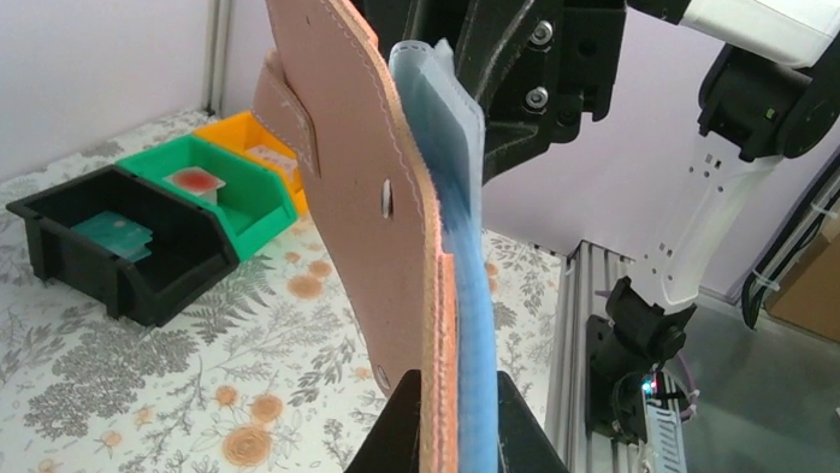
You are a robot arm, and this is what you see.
1. Is the black bin near (76,265)'s width under 27 cm? Answer yes or no.
yes
2. Quick one: the orange bin near (238,135) or the black bin near (76,265), which is farther out from the camera?
the orange bin
